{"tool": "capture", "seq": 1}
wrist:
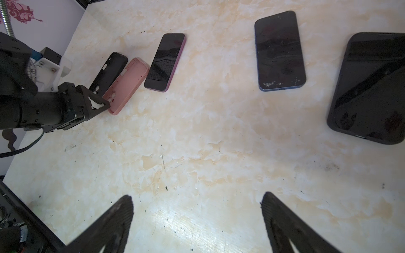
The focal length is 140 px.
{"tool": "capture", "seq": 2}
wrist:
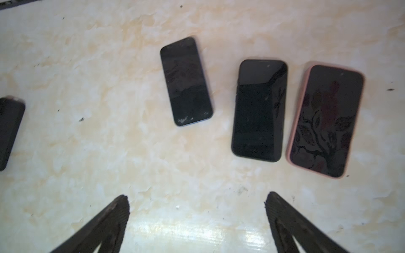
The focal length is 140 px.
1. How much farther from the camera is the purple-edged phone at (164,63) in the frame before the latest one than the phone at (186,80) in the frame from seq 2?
3.7 inches
